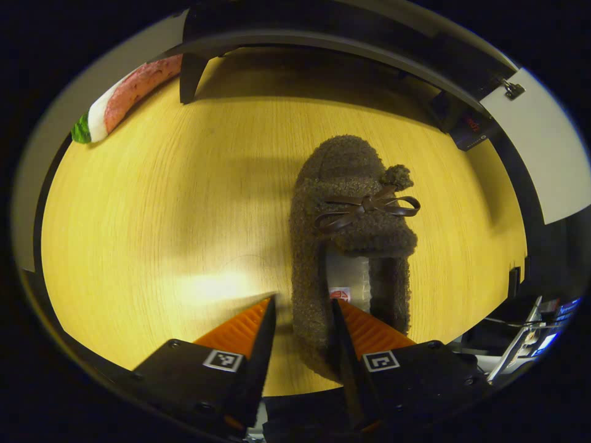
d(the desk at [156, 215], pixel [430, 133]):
0.42 m.
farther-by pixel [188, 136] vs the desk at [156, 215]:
0.03 m.
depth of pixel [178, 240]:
0.17 m.
